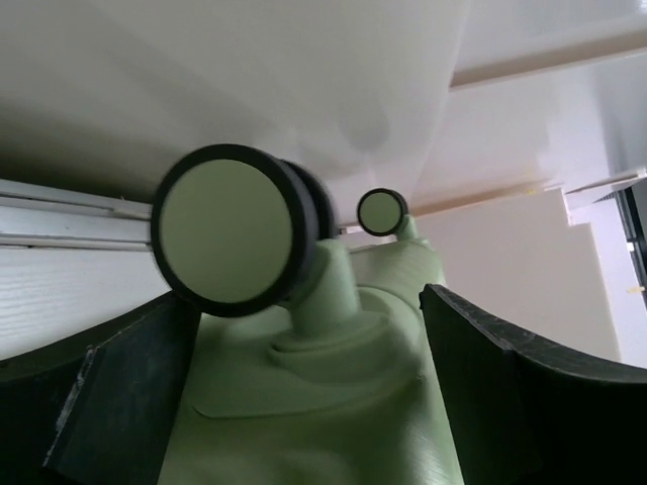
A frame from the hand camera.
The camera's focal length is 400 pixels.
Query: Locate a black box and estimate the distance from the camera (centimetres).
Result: I can't answer that: there isn't a black box in the photo.
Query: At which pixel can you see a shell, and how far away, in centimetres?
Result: (313, 424), 13.5 centimeters
